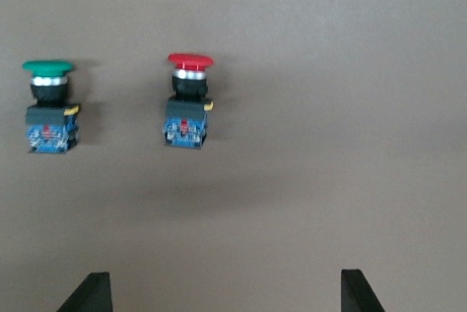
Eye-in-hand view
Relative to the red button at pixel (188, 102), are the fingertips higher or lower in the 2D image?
lower
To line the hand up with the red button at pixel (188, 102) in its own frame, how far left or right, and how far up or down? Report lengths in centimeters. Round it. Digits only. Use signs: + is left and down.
+4, -7
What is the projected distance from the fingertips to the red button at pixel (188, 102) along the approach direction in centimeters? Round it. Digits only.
18
